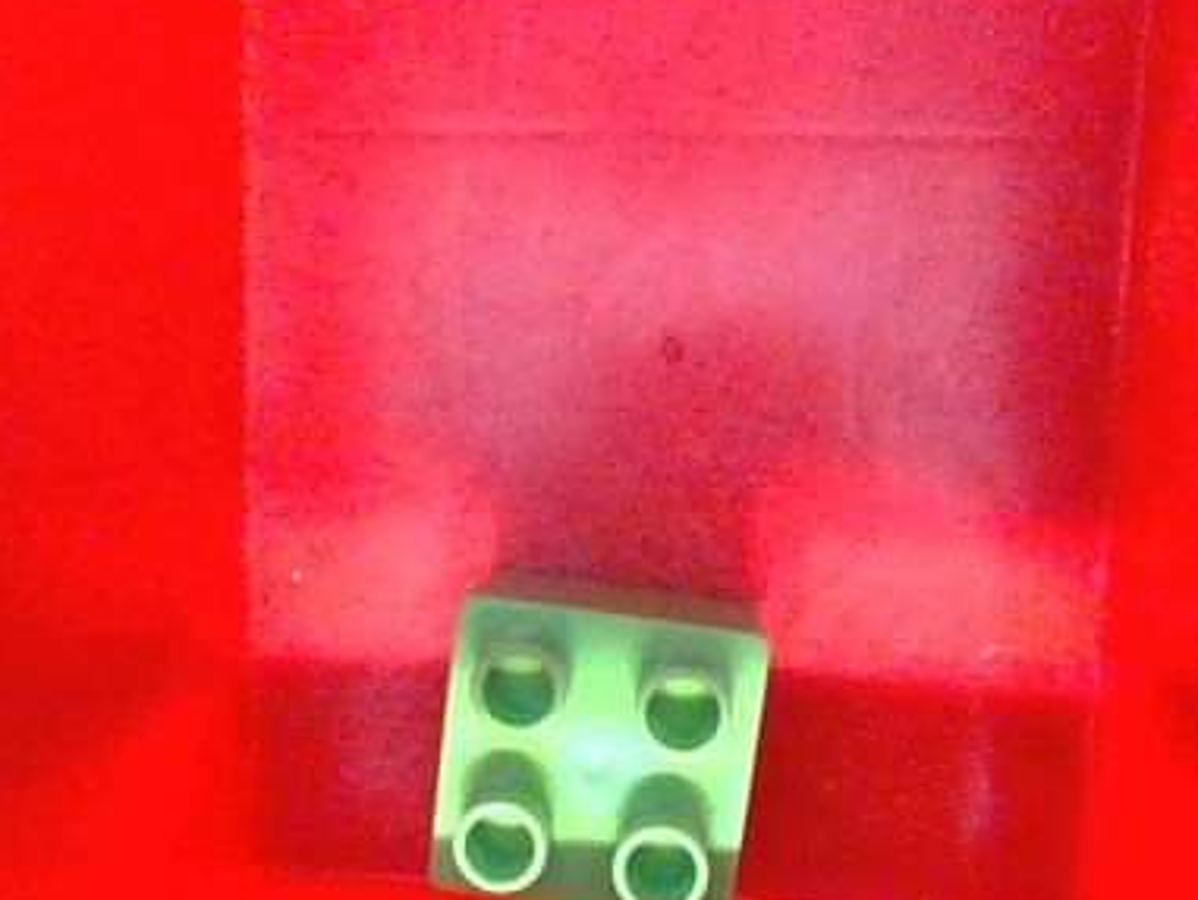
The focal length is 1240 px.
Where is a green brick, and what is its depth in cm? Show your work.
Pixel: (602, 703)
Edges: (446, 726), (754, 770)
Size in pixels = √((754 - 446)² + (770 - 726)²) = 311 px
Actual size ≈ 3.1 cm
Distance from the camera = focal length · actual size / size in pixels = 1240 · 3.1 / 311 = 12.4 cm
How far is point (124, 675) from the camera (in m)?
0.121
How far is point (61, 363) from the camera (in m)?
0.110
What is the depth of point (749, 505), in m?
0.137
